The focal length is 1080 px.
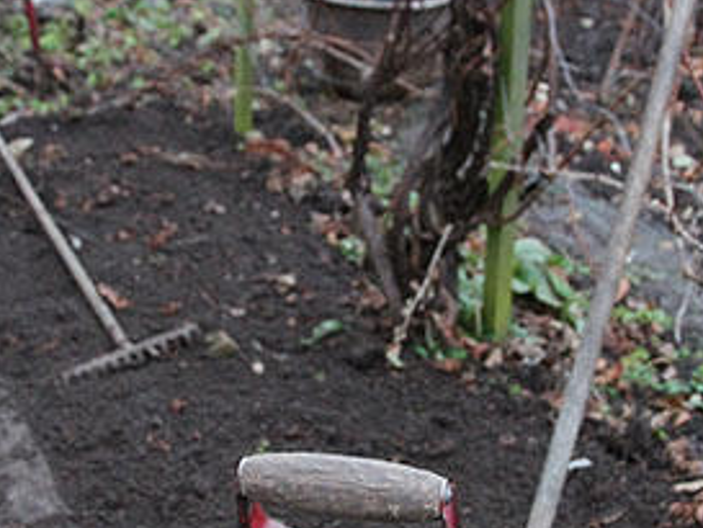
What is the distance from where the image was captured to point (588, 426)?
9.93 feet

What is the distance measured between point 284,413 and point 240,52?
7.19 ft

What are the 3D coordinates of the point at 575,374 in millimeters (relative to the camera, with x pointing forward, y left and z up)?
(1945, -404, -201)

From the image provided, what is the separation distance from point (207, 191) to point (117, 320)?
1.05m

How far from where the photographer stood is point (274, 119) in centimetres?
534

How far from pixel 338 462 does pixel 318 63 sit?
185 inches

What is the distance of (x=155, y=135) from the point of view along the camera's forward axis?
509 centimetres

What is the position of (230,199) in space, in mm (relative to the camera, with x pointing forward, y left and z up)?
(4489, 496, 257)

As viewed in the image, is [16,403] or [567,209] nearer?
[16,403]

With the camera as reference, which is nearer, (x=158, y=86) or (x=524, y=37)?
(x=524, y=37)

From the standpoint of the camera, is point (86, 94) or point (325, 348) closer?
point (325, 348)

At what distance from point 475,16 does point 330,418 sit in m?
1.17

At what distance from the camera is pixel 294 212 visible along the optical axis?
173 inches

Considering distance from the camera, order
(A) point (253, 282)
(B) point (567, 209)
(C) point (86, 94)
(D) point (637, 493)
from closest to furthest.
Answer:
(D) point (637, 493), (A) point (253, 282), (B) point (567, 209), (C) point (86, 94)

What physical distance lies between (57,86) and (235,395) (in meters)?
2.96

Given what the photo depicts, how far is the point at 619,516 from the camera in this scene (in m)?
2.66

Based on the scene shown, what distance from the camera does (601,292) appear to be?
1949 millimetres

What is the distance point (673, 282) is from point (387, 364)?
134cm

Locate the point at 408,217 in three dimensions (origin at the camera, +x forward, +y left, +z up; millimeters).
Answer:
(3240, -167, 132)

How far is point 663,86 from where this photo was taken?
1947 mm

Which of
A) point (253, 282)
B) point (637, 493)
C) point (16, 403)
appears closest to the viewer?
point (637, 493)

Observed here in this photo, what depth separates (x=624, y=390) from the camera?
3.26 meters

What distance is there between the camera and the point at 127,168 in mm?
4723
